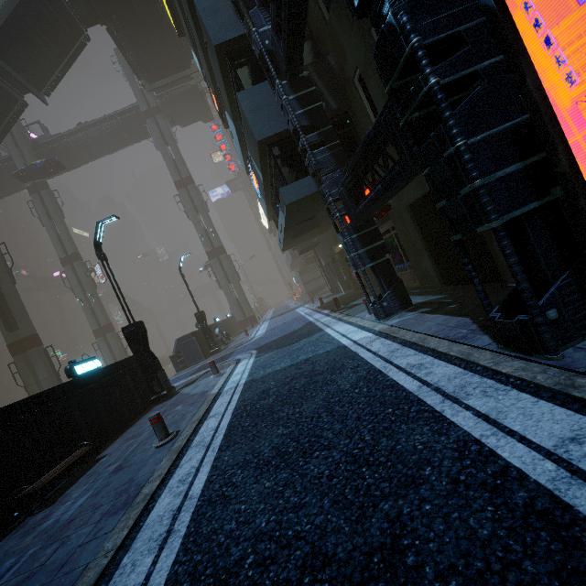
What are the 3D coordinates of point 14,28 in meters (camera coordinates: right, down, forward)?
(-17.87, -16.93, 18.78)

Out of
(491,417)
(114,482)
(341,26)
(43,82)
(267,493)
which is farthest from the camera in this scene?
(43,82)

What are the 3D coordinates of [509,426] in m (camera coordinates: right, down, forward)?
(1.74, 1.07, 2.36)

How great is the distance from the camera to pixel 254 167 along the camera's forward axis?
475 inches

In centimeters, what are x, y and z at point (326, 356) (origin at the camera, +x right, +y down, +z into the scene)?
(78, 148, 681)

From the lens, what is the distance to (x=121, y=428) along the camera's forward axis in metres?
8.77

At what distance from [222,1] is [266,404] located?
1099cm

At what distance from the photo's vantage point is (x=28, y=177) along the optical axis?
98.1ft

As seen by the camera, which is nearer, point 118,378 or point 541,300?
point 541,300

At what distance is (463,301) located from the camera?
6059mm

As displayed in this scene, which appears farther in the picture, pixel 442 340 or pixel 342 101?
pixel 342 101

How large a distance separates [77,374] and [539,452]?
10070mm

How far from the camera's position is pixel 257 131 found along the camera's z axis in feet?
27.7

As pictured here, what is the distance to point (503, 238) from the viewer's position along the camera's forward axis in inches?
111

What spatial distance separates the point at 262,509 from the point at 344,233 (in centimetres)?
604

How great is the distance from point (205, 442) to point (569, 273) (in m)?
5.40

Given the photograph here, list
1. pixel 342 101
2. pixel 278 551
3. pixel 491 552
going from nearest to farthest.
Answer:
pixel 491 552
pixel 278 551
pixel 342 101

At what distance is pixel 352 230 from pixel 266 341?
8437mm

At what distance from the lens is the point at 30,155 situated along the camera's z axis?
33594mm

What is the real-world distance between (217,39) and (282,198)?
4868 millimetres

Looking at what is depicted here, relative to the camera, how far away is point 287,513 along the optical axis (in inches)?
98.6

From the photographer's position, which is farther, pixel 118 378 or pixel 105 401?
pixel 118 378

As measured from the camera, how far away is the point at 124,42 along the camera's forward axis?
24.3 m
